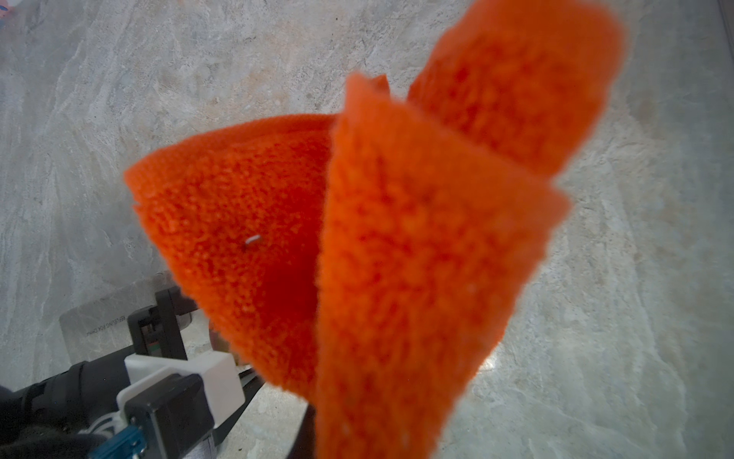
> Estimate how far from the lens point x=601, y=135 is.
Somewhere near 19.8 centimeters.
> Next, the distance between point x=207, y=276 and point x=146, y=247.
It comes to 33.2 centimeters.
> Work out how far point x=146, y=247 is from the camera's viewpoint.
About 32.2 centimeters from the camera.
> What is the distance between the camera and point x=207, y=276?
7.0 centimeters or so.
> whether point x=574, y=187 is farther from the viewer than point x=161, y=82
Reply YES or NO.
NO.
